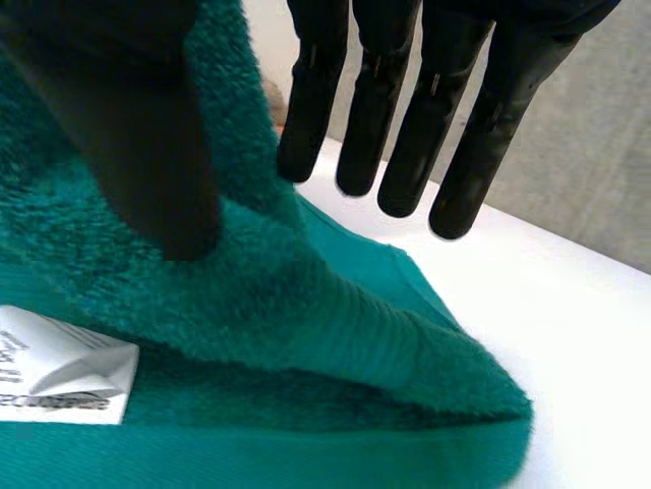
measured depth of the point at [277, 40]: 75 cm.
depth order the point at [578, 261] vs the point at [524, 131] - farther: The point at [524, 131].
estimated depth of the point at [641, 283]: 40 cm.
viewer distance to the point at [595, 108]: 48 cm.
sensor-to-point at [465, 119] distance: 61 cm.
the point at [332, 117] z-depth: 84 cm.
